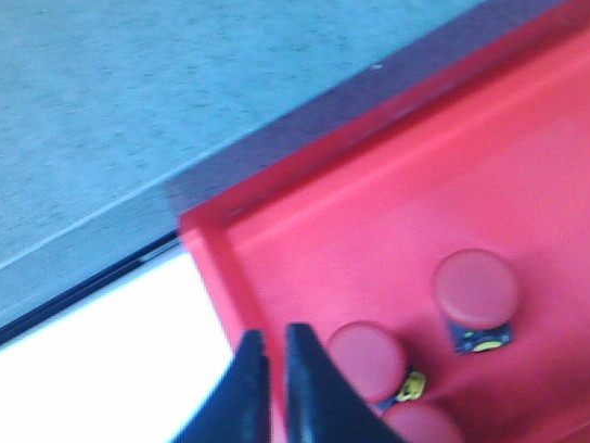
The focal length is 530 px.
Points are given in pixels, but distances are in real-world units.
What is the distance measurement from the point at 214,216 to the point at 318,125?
9.8 cm

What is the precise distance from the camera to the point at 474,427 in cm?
29.5

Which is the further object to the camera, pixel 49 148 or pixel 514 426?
pixel 49 148

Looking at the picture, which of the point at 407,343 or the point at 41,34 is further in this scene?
the point at 41,34

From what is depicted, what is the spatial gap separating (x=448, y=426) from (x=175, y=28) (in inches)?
10.80

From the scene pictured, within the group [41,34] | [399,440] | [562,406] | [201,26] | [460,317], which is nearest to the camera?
[399,440]

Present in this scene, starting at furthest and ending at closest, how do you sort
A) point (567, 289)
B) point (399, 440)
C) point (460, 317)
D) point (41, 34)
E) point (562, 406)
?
point (41, 34) → point (567, 289) → point (562, 406) → point (460, 317) → point (399, 440)

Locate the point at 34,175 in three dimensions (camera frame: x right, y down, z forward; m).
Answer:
(-0.159, -0.028, 0.321)

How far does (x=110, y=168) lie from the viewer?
308mm

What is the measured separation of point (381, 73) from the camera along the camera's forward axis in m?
0.301

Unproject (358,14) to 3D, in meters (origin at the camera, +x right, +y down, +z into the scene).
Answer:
(0.036, -0.117, 0.305)

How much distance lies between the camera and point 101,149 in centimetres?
31.6

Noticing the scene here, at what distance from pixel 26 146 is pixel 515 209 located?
0.306 m

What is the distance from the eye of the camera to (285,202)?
14.75 inches

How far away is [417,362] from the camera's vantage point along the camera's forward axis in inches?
12.40

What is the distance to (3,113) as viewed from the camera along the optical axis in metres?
0.349

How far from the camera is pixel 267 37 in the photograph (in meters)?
0.316

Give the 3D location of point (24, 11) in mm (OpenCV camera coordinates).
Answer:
(-197, -153, 385)

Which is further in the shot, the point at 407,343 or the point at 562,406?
the point at 407,343

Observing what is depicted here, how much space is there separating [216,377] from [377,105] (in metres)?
0.200

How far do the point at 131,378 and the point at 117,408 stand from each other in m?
0.021

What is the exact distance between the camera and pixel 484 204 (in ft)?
1.118

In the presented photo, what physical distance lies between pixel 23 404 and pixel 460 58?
368 mm
